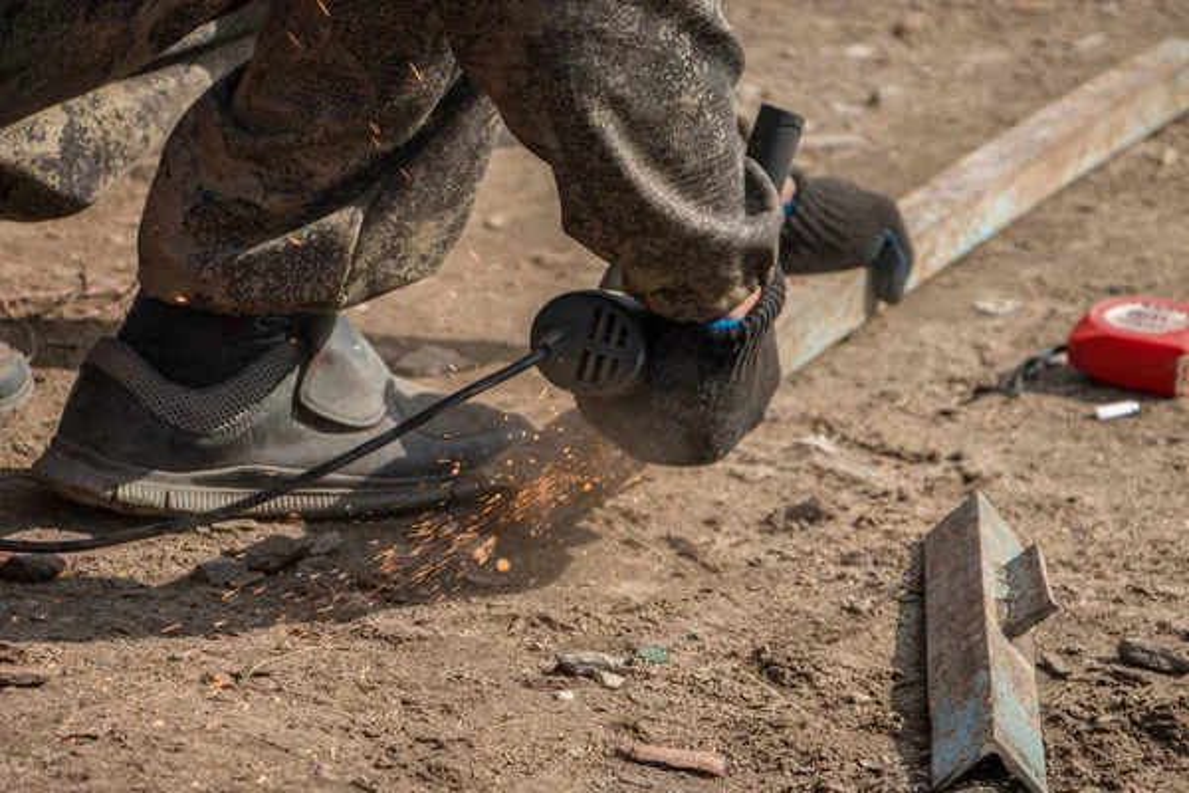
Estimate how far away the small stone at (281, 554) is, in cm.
507.0
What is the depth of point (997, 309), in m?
7.703
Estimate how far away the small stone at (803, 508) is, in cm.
567.2
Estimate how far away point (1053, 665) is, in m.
4.629
